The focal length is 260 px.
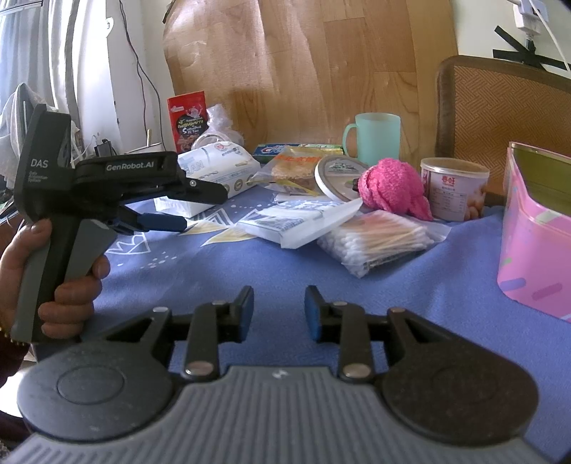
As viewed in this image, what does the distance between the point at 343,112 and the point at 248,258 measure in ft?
1.380

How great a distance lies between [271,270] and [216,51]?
0.636 metres

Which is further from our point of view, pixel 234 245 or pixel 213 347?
pixel 234 245

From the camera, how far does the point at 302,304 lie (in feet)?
0.556

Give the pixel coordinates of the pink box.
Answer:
(535, 250)

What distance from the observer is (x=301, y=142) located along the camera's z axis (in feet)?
1.937

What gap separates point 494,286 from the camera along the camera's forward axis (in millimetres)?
144

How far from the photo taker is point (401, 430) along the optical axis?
35 mm

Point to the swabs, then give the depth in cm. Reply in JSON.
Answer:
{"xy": [378, 239], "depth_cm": 18.8}

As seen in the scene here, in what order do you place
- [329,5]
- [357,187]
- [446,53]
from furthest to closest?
[329,5], [446,53], [357,187]

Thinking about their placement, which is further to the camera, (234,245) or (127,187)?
(234,245)

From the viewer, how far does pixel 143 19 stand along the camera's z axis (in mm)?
619

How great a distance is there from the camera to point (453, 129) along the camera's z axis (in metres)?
0.377

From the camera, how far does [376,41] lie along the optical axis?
0.395 meters

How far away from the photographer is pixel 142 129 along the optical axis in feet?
2.548

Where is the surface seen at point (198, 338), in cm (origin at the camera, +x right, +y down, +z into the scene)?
(-2.3, 3.2, 7.0)

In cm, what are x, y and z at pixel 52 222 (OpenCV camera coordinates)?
(-16.6, -0.5, 14.2)

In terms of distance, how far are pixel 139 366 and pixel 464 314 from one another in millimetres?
173

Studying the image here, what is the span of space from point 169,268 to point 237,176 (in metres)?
0.186
